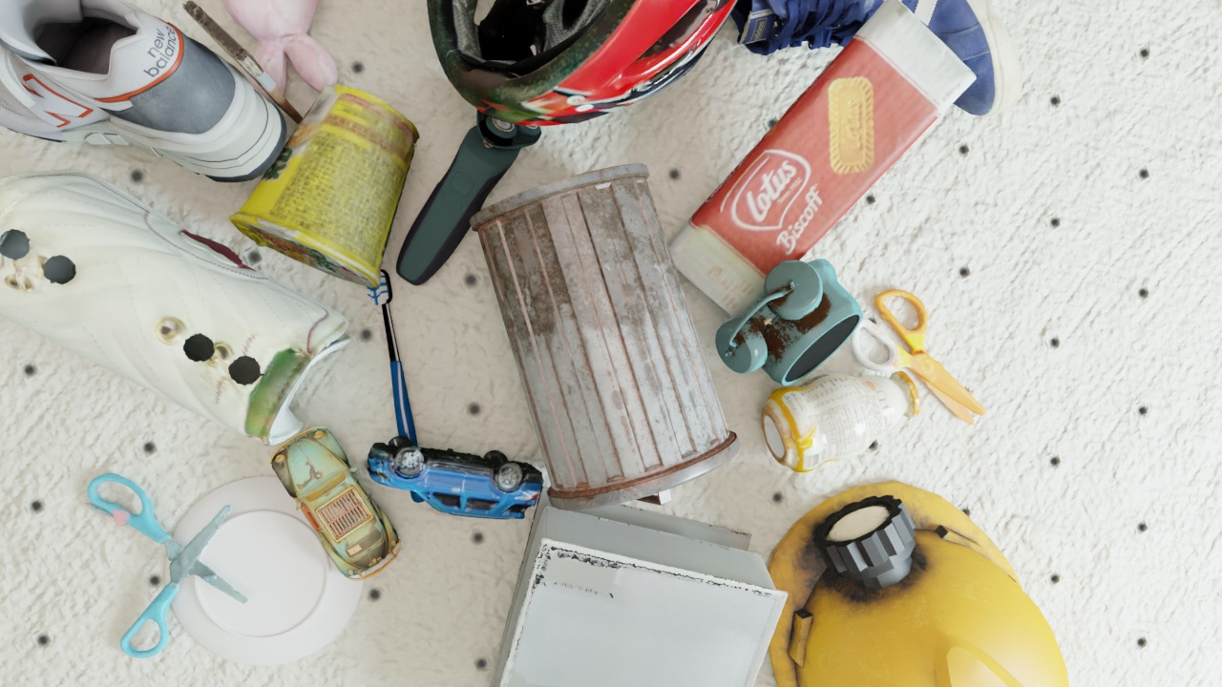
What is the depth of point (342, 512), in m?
0.572
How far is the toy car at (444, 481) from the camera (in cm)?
59.6
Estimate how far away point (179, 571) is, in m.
0.590
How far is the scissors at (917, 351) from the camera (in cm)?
66.2
